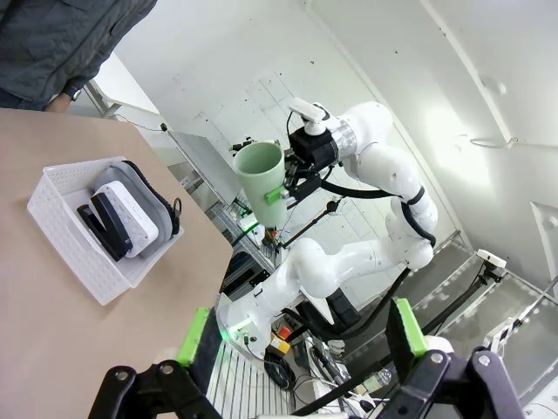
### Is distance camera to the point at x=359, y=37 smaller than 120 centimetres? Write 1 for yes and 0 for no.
0

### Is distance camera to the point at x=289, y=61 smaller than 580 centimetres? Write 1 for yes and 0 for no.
1

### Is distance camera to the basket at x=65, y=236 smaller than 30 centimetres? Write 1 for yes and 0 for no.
0

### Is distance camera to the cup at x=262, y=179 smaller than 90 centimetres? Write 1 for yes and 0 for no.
1

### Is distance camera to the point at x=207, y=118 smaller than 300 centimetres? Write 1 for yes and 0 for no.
0

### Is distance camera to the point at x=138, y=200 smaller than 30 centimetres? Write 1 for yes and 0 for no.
0

